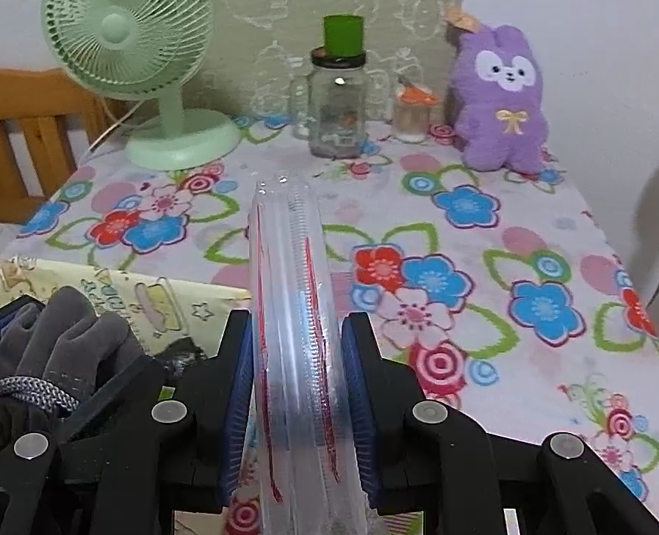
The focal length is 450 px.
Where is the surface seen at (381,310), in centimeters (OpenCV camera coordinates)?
(4.6, 3.8, 39.6)

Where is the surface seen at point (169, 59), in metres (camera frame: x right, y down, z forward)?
(-0.177, -0.228, 0.442)

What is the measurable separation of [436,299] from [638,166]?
0.622 meters

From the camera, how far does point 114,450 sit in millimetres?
68

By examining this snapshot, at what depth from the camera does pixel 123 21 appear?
39.1 cm

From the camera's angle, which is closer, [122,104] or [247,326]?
[247,326]

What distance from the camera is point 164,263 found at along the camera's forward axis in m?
0.432

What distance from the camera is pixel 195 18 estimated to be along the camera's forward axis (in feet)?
1.380

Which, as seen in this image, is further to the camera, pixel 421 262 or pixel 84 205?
pixel 84 205

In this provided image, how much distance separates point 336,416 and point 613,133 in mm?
809

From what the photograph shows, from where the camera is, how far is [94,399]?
102 mm

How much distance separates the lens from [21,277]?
284mm

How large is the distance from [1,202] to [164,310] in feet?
2.739

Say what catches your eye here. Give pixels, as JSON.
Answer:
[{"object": "glass jar", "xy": [337, 114]}, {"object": "folded clear plastic bag", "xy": [292, 296]}]

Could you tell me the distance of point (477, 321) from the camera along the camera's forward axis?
38.4 cm

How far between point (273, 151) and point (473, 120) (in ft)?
0.912

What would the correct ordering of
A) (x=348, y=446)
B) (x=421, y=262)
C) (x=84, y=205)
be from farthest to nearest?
(x=84, y=205)
(x=421, y=262)
(x=348, y=446)

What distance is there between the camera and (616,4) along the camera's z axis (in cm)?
52.3
